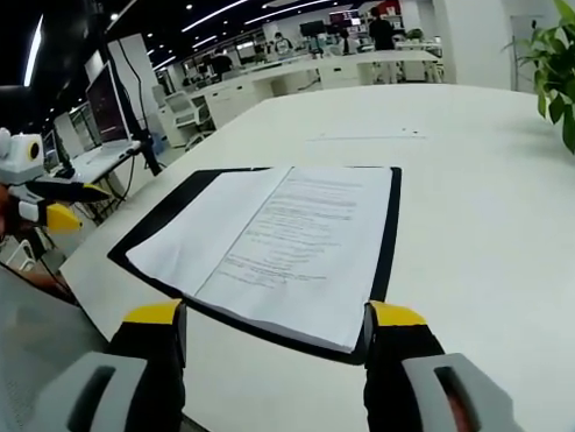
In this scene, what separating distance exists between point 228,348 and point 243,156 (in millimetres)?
476

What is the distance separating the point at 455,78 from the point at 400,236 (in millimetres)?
2746

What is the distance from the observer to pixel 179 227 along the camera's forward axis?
408 millimetres

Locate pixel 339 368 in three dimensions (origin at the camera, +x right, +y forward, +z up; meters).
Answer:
(0.046, 0.179, -0.131)

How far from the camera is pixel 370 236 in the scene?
28.0 cm

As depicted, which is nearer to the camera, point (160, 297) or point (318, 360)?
point (318, 360)

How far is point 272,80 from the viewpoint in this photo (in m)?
2.866

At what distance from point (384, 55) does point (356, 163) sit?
105.21 inches

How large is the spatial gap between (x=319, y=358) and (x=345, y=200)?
21.9 cm

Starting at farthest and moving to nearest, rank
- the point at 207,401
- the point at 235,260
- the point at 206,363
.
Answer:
the point at 235,260 > the point at 206,363 > the point at 207,401

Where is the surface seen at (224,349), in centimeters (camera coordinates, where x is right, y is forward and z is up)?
(-6.1, 21.6, -13.6)

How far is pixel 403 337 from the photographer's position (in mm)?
76

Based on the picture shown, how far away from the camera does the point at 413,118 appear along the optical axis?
55.4 cm

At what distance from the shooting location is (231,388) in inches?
7.14

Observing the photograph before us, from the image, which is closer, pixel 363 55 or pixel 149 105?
pixel 363 55

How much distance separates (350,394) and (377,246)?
16.3 centimetres

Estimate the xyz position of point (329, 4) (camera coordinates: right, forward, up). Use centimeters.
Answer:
(121.0, 445.2, 529.8)

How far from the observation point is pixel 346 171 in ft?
1.328

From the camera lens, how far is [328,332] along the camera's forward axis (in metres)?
0.199

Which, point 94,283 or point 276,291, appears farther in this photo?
point 94,283

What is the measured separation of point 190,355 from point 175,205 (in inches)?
13.76

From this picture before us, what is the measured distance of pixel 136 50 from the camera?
333.5cm

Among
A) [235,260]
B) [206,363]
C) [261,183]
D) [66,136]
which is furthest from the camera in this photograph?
[66,136]
